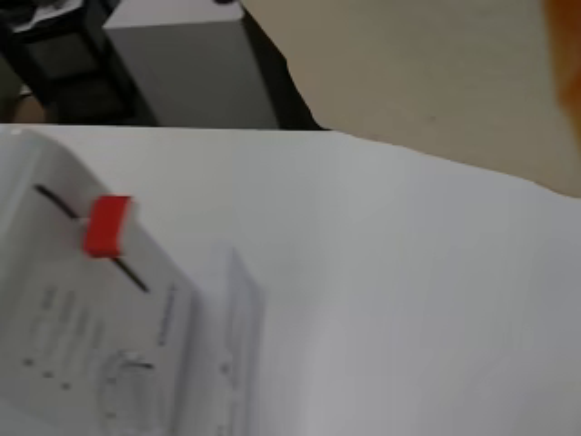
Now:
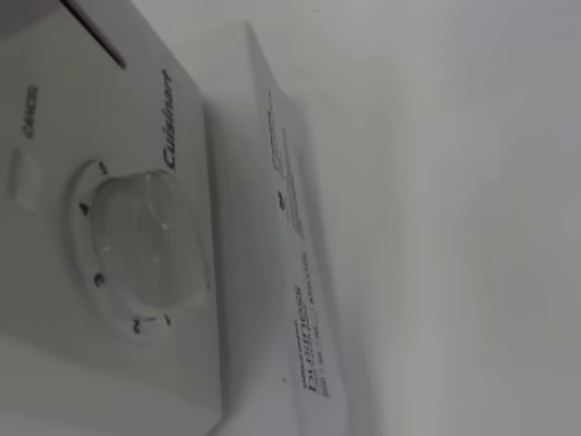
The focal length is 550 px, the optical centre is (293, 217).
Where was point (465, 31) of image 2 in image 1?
[343, 264]
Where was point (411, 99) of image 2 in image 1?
[301, 300]
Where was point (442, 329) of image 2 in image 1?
out of view
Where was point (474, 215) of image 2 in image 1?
[315, 385]
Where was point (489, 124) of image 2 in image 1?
[339, 328]
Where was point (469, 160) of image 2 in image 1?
[322, 349]
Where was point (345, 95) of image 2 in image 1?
[265, 287]
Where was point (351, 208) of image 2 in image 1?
[248, 364]
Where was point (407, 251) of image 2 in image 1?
[272, 400]
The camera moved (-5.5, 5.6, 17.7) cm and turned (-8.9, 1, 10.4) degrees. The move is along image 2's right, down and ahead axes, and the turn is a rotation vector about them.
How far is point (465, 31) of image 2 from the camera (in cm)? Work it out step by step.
Same point in image 1: (343, 264)
Lens distortion: small
Without the rotation = (343, 264) rotated by (8.9, -1, -10.4) degrees = (333, 170)
Parallax in y = 170 - 31 = 139 px
Pixels from centre = 170 - 217 = -47 px
Depth = (focal length × move down - pixels from centre × move ahead) / parallax = (550 × 5.6 - (-47) × 17.7) / 139 = (3080 - (-831.9)) / 139 = 3911.9 / 139 = 28.1 cm
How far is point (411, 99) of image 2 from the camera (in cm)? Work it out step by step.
Same point in image 1: (301, 300)
Lens distortion: small
Without the rotation = (301, 300) rotated by (8.9, -1, -10.4) degrees = (298, 212)
Parallax in x = 298 - 411 = -113 px
Pixels from centre = 298 - 293 = 5 px
Depth = (focal length × move right - pixels from centre × move ahead) / parallax = (550 × (-5.5) - 5 × 17.7) / (-113) = (-3025 - 88.5) / (-113) = -3113.5 / (-113) = 27.6 cm
